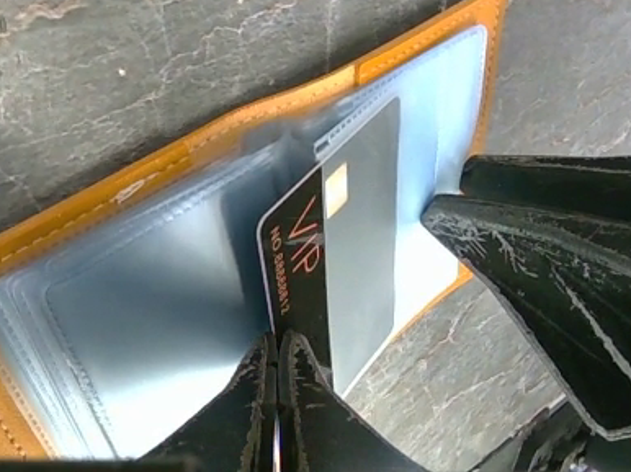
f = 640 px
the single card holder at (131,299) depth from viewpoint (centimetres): 12.4
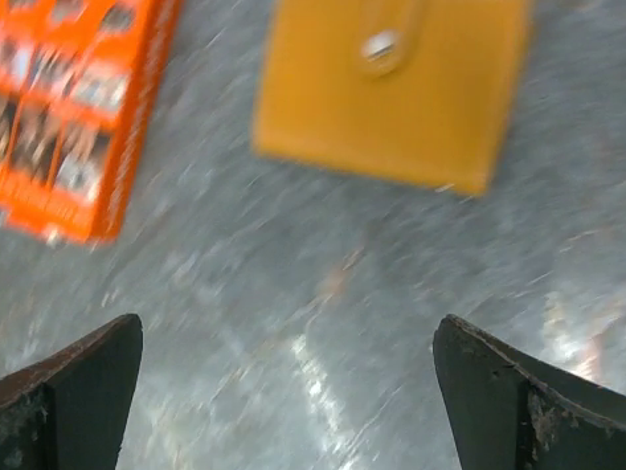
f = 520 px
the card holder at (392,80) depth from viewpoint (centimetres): 21.8
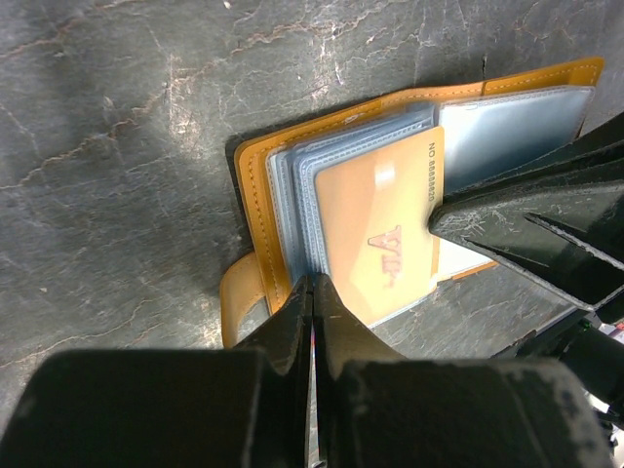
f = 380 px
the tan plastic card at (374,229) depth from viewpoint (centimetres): 14.6
